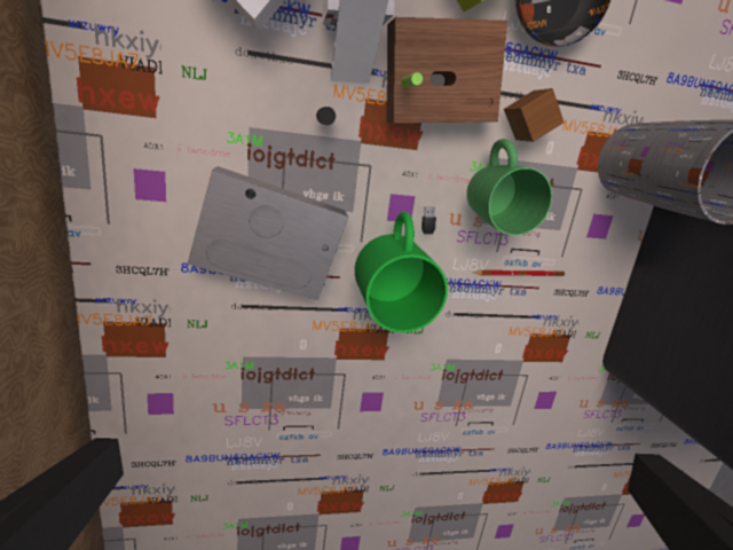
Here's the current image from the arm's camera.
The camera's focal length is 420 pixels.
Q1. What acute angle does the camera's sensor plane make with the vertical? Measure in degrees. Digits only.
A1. 67

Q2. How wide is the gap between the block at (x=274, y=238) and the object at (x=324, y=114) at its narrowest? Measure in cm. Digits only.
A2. 8.0

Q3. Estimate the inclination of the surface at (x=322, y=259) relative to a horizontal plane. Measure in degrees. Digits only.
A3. 0

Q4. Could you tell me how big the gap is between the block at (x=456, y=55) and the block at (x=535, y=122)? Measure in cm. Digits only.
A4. 2.2

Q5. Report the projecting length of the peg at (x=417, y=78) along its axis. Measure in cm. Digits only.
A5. 3.9

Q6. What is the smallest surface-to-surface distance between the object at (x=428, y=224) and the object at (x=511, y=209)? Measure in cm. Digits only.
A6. 4.2

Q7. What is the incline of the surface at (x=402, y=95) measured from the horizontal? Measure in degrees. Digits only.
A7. 0

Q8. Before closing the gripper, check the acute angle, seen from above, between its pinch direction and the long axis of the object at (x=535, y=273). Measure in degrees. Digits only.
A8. 4

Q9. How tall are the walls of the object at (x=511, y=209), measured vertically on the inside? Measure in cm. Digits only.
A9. 6.8

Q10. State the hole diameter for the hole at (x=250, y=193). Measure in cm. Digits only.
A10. 1.1

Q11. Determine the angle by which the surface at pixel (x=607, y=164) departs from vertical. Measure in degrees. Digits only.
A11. 3

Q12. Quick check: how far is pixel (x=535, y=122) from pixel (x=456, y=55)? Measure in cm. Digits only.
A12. 11.3

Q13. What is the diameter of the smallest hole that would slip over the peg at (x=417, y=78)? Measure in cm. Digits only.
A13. 1.0

